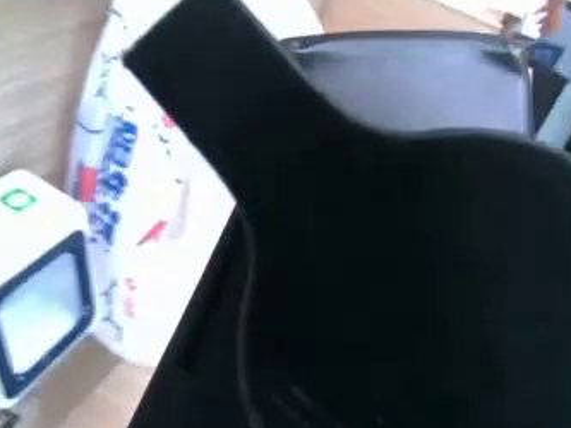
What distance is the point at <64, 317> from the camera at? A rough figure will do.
Maybe 0.38 m.

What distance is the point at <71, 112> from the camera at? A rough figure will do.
Maybe 0.39 m.

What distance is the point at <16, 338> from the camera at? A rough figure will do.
Maybe 0.34 m.

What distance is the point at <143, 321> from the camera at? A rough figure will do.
Maybe 0.47 m.

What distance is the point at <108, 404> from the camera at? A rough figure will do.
Maybe 0.62 m.

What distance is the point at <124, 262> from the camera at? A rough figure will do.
Maybe 0.42 m.

